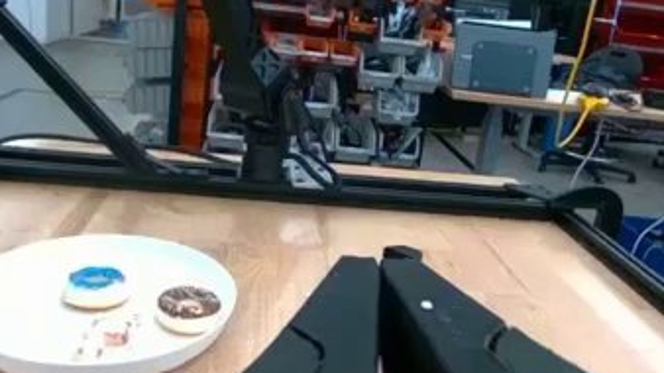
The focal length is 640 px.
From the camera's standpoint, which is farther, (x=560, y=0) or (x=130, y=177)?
(x=560, y=0)

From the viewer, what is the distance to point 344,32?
93.94 inches

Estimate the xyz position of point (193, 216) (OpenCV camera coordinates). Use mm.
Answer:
(-149, 32, 683)

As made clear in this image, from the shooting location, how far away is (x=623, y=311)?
58.9 cm

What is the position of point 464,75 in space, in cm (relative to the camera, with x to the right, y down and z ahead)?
(48.7, -41.0, 234.4)

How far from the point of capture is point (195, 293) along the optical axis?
18.91 inches

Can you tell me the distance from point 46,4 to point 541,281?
4613mm

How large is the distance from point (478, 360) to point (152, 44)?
115.56 inches

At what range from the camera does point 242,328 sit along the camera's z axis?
0.48 meters

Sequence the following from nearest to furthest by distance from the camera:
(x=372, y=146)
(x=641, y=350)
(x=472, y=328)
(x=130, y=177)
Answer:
(x=472, y=328), (x=641, y=350), (x=130, y=177), (x=372, y=146)

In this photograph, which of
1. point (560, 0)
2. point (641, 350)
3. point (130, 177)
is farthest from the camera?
point (560, 0)

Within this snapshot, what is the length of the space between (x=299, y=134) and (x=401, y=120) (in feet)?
5.63

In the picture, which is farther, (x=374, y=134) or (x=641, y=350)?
(x=374, y=134)

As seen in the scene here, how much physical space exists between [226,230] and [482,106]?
2107 mm

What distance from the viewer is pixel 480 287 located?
0.60m

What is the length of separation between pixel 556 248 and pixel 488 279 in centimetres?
14.9

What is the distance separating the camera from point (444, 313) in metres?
0.08

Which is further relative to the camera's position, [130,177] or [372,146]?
[372,146]

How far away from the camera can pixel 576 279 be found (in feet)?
2.12

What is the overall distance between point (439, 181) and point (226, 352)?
484 millimetres

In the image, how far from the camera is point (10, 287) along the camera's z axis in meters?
0.46

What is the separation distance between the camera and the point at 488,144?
266.1cm

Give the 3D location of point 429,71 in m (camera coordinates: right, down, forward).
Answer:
(0.363, -0.432, 2.382)
